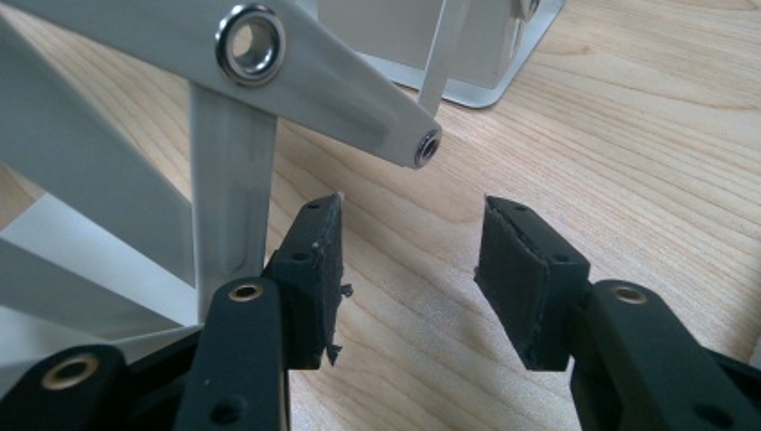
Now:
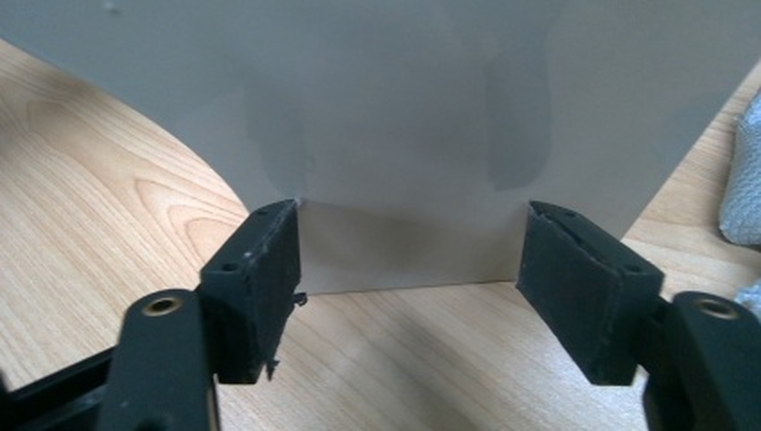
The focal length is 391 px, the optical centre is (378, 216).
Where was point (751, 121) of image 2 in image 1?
out of view
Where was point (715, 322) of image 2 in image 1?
on the gripper
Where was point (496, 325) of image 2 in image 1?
out of view
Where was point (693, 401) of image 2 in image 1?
on the gripper
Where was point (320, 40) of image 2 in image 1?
out of view
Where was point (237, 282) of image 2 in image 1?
on the gripper
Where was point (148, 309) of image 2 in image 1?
on the gripper
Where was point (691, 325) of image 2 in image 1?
on the gripper
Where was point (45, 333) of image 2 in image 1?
out of view
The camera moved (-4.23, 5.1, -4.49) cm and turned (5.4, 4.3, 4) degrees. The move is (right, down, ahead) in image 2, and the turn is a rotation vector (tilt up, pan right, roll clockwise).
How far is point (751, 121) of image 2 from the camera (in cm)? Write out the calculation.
Match in image 1: out of view, so can't triangulate
Depth by eye ~ 16.1 cm
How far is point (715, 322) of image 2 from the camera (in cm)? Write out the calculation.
Match in image 1: it moves with the camera, so can't triangulate
Depth by eye ~ 6.0 cm
